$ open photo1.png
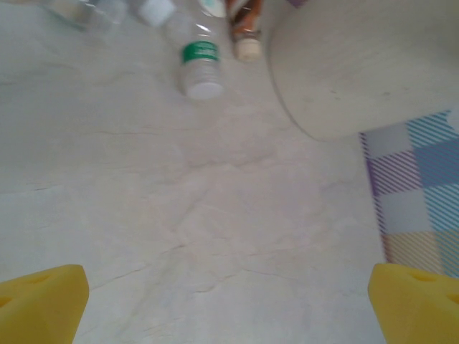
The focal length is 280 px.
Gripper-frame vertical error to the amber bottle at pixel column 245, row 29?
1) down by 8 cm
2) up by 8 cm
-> 2) up by 8 cm
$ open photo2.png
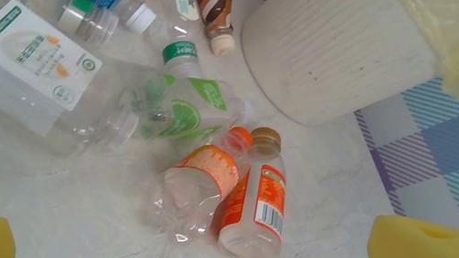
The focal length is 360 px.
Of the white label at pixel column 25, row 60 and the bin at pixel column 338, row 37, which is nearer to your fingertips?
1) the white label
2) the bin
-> 1) the white label
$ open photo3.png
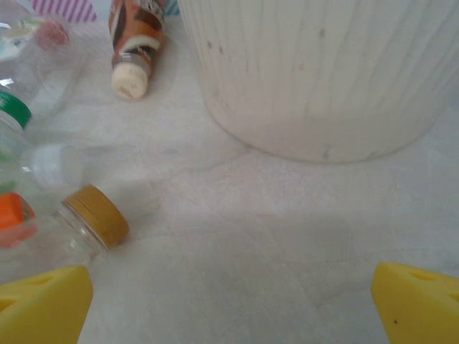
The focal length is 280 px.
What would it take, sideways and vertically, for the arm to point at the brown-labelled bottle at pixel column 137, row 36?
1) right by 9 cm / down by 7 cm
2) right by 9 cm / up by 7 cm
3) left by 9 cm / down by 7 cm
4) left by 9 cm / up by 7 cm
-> 4) left by 9 cm / up by 7 cm
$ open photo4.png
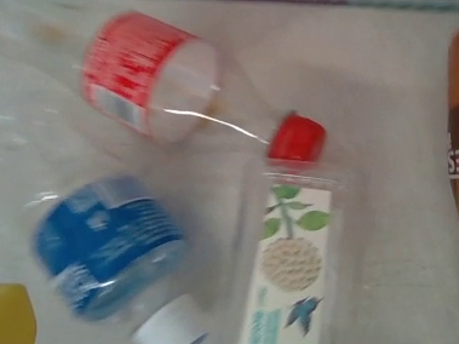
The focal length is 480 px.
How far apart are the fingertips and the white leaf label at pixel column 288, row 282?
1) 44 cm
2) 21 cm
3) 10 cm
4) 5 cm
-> 3) 10 cm
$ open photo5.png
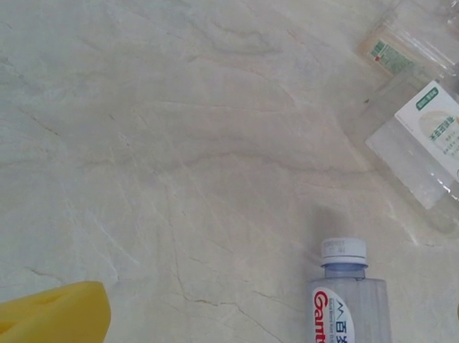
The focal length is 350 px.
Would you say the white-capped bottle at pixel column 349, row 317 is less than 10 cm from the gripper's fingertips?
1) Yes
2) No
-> 2) No
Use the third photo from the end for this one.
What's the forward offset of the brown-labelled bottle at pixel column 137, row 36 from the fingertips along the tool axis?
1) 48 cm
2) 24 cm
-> 2) 24 cm
